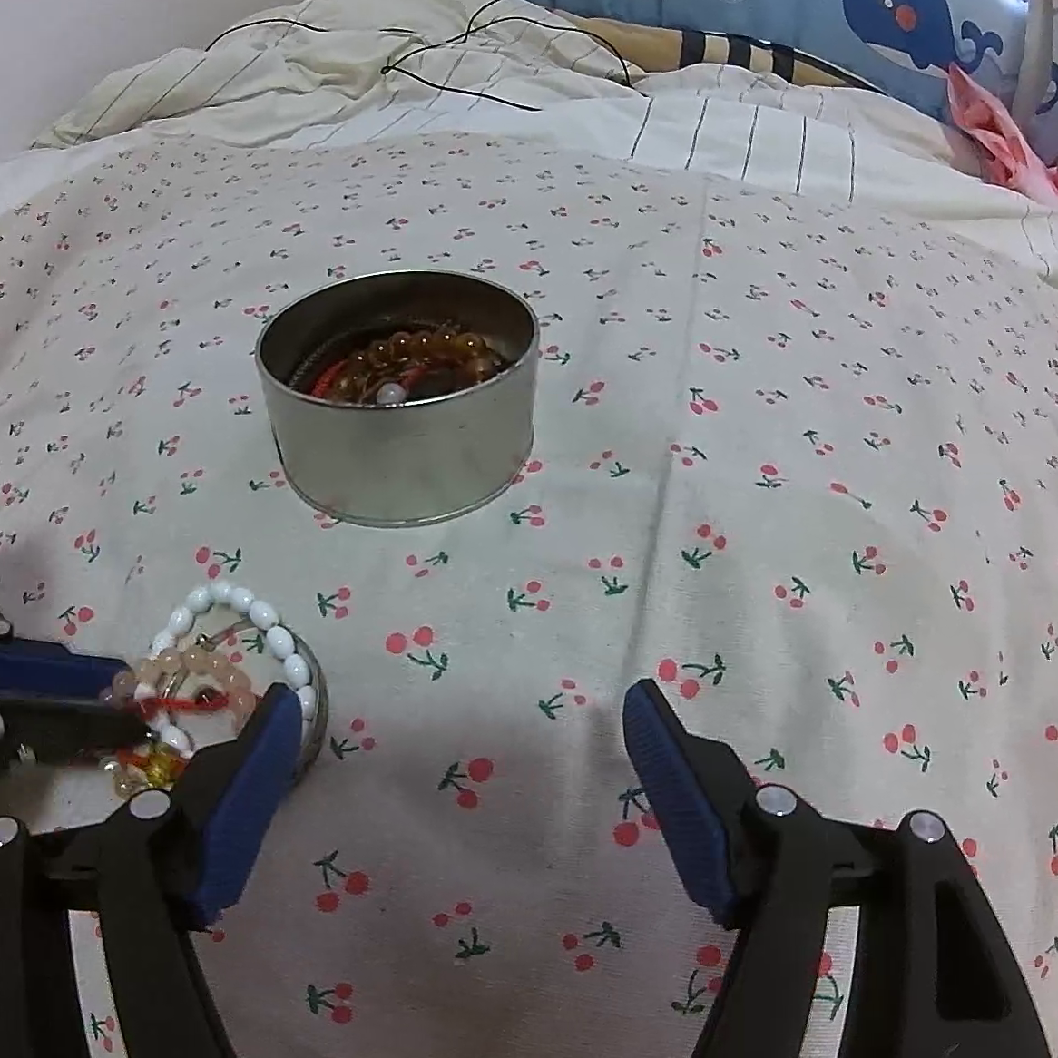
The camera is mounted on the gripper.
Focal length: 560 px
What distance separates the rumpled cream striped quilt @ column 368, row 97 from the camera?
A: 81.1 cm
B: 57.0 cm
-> B
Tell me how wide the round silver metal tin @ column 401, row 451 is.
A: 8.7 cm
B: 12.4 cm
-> A
